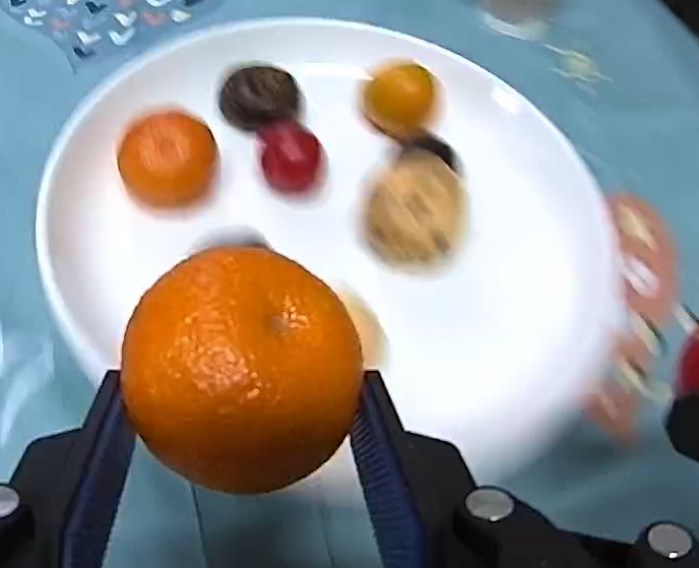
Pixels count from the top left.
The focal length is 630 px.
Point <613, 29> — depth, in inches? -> About 16.6 inches
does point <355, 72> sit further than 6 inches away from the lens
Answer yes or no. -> Yes
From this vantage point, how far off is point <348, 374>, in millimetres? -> About 109 millimetres
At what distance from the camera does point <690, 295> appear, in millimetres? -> About 301 millimetres
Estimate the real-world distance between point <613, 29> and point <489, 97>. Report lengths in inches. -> About 7.3 inches
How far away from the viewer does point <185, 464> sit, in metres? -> About 0.100 metres
